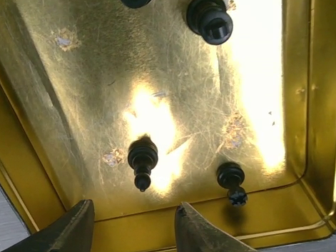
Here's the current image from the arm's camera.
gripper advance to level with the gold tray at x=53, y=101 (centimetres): 6.5
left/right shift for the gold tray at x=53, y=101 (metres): left by 0.046
